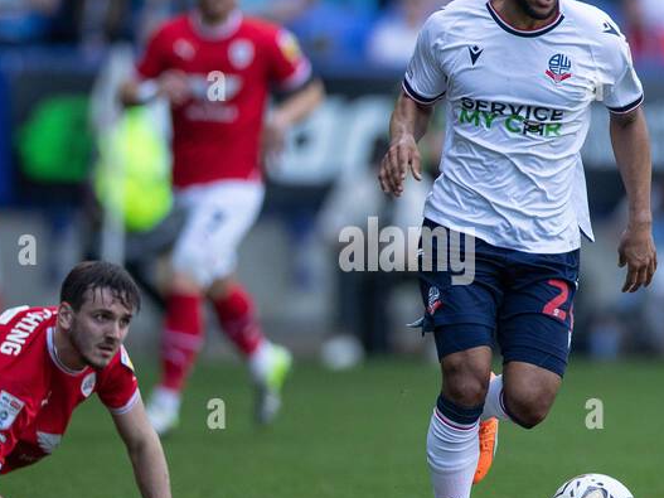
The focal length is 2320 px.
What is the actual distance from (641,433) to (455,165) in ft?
18.0

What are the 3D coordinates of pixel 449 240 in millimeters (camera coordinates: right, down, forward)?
(373, -28, 7394)

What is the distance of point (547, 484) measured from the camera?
10356 millimetres

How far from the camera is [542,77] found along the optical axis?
7.32 metres

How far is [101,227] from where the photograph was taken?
18486 mm

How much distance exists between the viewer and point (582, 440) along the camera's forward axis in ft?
40.3

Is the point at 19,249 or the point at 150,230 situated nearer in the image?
the point at 150,230

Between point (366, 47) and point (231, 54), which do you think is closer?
point (231, 54)

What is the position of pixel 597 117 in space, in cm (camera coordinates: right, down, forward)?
(210, -103, 1829)

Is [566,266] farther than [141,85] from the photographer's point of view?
No

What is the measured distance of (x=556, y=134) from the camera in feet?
24.3

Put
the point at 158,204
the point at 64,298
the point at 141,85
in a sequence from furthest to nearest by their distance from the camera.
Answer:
the point at 158,204, the point at 141,85, the point at 64,298

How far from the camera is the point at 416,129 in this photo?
738cm

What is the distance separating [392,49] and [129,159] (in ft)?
8.21

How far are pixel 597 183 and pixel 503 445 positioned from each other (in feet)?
23.3

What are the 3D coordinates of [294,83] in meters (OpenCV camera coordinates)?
(-0.20, -0.87, 12.27)

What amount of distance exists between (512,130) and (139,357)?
1094 cm

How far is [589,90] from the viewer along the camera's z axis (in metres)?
7.38

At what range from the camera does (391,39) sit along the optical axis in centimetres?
1948

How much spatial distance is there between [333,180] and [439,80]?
11581 millimetres

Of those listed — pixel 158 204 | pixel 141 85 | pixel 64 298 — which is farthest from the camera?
pixel 158 204

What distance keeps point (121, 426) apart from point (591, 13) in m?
2.01

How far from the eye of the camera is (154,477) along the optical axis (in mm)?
7533
